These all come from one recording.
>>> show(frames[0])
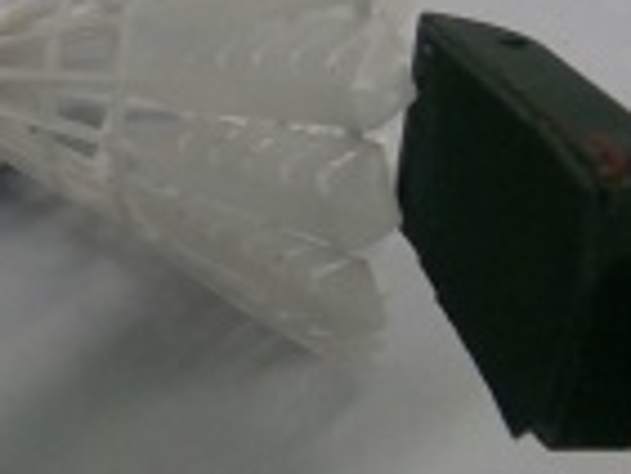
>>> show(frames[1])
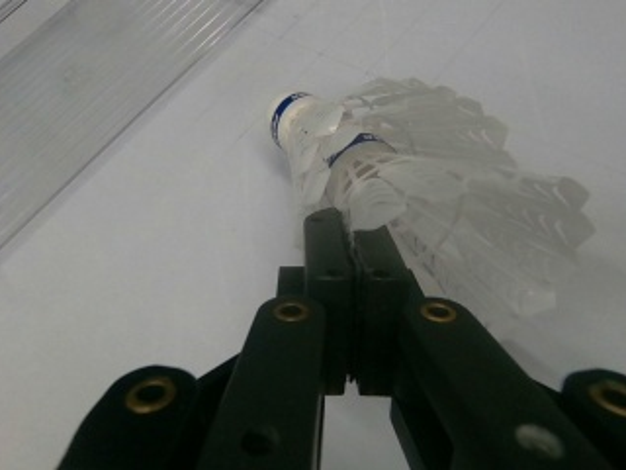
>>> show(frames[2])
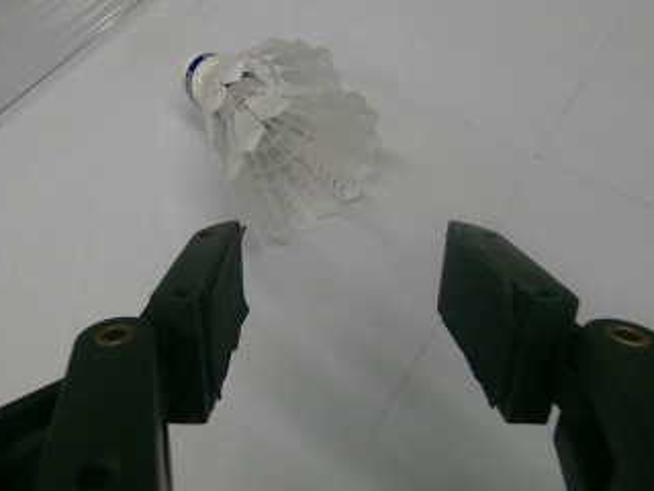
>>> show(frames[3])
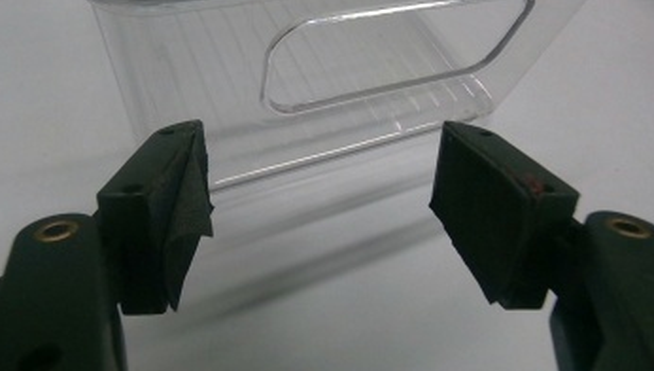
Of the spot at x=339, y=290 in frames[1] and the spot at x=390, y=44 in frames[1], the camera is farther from the spot at x=390, y=44 in frames[1].
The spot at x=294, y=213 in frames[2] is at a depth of 193 mm.
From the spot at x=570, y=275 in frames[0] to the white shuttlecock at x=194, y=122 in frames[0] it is 42 mm.
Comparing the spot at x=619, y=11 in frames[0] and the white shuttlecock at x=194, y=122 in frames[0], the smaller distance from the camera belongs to the white shuttlecock at x=194, y=122 in frames[0].
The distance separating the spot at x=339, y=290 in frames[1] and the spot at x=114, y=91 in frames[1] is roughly 224 mm.
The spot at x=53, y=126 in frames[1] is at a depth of 244 mm.
